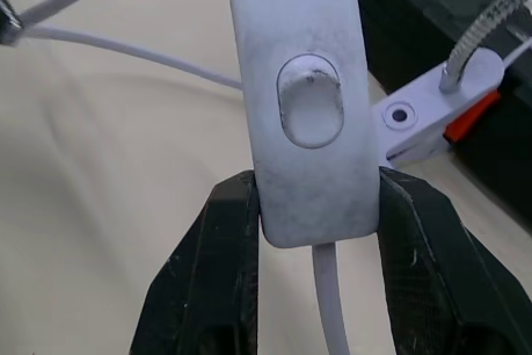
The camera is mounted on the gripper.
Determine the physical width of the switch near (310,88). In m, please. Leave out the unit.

0.011

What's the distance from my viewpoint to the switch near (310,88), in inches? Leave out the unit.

3.4

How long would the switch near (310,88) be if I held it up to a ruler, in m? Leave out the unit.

0.018

